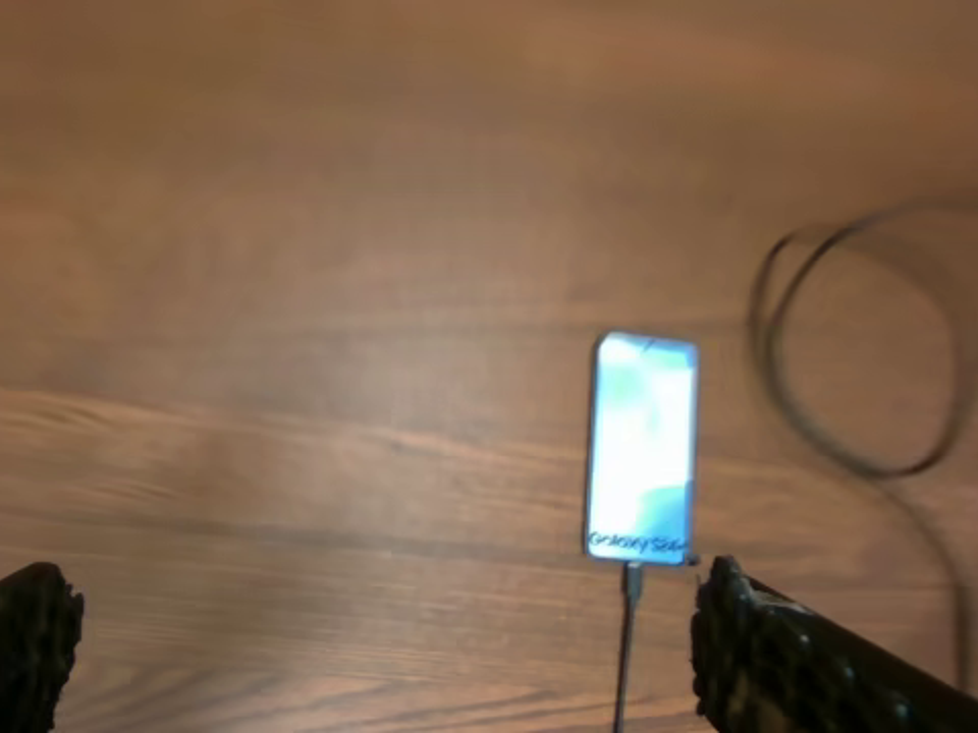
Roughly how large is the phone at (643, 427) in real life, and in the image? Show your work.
Real span ≈ 16.2 cm
Edges: (636, 561), (648, 337)
Span in pixels = sqrt((648 - 636)^2 + (561 - 337)^2) = 224 px
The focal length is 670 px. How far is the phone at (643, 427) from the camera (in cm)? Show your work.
Depth = focal length * real span / span in pixels = 670 * 16.2 / 224 = 48.5 cm
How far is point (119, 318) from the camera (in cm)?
44.4
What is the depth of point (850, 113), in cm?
56.4
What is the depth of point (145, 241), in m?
0.456
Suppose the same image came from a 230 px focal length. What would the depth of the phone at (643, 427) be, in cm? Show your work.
Depth = focal length * real span / span in pixels = 230 * 16.2 / 224 = 16.6 cm
